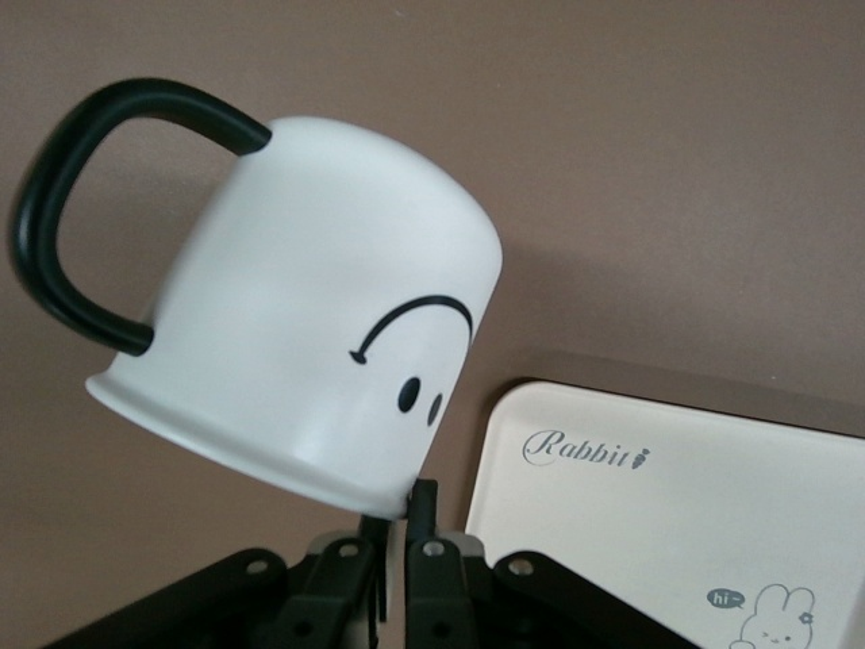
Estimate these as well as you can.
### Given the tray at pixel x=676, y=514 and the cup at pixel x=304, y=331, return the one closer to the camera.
Looks like the cup.

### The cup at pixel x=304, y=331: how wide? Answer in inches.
Best guess: 3.8 in.

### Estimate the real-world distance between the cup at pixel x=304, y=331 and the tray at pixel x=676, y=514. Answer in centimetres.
They're about 35.0 cm apart.

